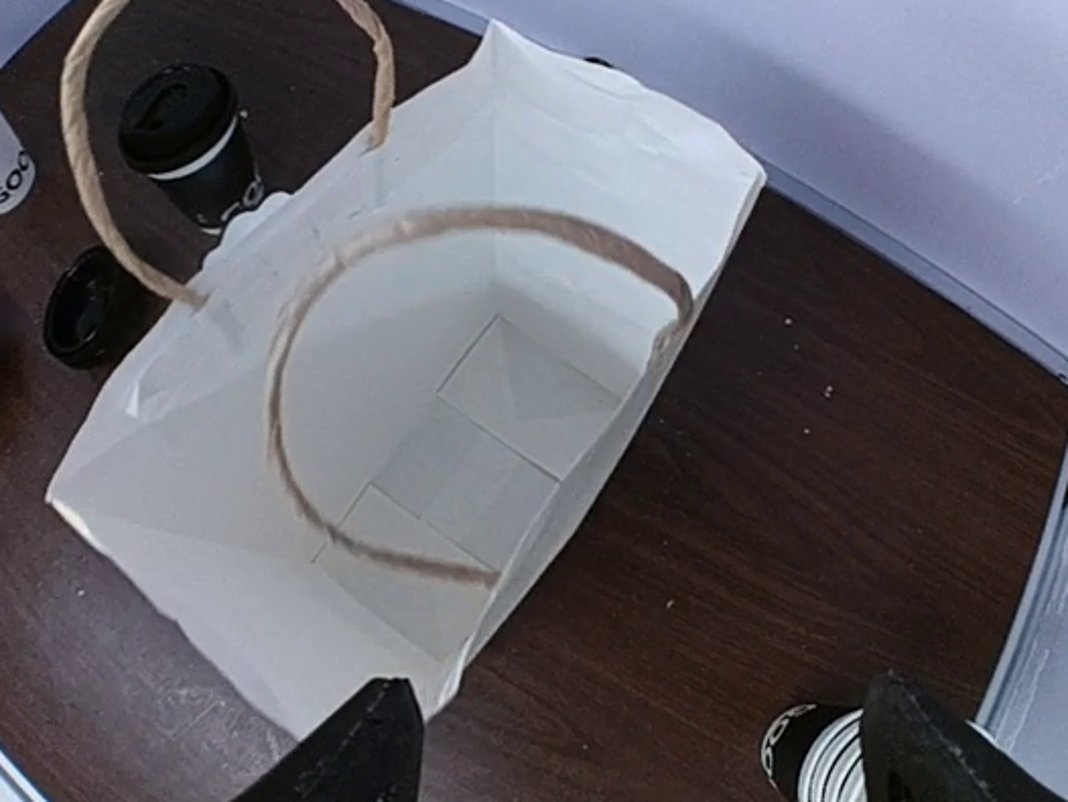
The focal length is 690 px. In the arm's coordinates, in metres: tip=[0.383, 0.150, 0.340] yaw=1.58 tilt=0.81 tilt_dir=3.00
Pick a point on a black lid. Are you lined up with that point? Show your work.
Black lid: at (179, 114)
Going straight down, the gripper lands at: (559, 645)
Gap right in the picture ≈ -0.256 m
Gap up in the picture ≈ 0.291 m
Picture right, in the arm's axes = (cos(yaw), sin(yaw)) = (cos(1.58), sin(1.58)) = (-0.009, 1.000)
Picture up, in the arm's axes = (-sin(yaw), cos(yaw)) = (-1.000, -0.009)
Move = gap right * picture right + gap up * picture up = -0.256 * (-0.009, 1.000) + 0.291 * (-1.000, -0.009) = (-0.289, -0.259) m
Goal = tip + move = (0.383, 0.150) + (-0.289, -0.259) = (0.094, -0.109) m
Distance to move = sqrt((-0.289)^2 + (-0.259)^2) = 0.388 m
Lined up (within 0.02 m)? 0.388 >= 0.02, so no
